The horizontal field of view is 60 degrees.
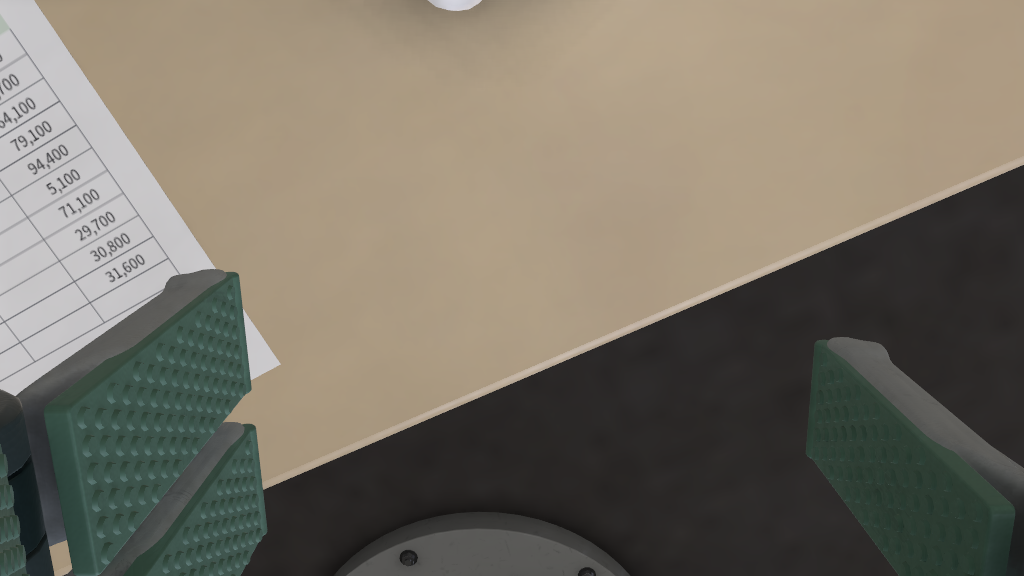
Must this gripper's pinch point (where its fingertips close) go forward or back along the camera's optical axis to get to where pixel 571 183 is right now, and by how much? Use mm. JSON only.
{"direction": "forward", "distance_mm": 233}

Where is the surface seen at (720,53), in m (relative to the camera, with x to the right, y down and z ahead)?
(0.092, -0.104, 0.389)

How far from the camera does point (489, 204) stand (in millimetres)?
409

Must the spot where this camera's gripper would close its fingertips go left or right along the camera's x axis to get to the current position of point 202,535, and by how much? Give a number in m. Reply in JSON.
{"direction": "left", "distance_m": 0.060}

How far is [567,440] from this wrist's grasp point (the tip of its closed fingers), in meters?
1.088

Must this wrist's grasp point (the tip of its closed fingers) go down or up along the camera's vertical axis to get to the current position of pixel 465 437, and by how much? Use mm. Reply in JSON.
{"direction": "down", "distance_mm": 183}

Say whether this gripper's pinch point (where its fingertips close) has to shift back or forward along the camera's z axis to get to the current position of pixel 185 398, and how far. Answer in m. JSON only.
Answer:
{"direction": "back", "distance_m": 0.020}

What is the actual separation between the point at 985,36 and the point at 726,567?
1.063 meters

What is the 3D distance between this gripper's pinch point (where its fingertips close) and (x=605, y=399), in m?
1.065

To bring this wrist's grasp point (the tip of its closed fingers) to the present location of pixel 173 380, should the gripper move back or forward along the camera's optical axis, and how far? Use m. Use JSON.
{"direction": "back", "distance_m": 0.026}

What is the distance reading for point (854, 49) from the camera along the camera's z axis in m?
0.388

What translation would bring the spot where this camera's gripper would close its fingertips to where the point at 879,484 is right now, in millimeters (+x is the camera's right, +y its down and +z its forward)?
(60, 6, -20)

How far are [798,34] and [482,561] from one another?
101.0cm

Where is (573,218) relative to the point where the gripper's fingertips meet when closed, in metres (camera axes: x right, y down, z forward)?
(0.025, -0.061, 0.238)

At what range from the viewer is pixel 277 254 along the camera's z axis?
416 mm

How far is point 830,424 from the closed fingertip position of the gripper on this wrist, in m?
0.060

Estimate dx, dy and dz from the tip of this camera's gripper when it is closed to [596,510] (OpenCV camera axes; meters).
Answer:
(0.119, 0.294, 1.103)

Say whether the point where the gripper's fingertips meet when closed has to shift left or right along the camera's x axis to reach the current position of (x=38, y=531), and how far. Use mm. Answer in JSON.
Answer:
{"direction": "left", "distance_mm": 68}

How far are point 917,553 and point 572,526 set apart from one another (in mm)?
1185

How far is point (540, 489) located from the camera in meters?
1.266
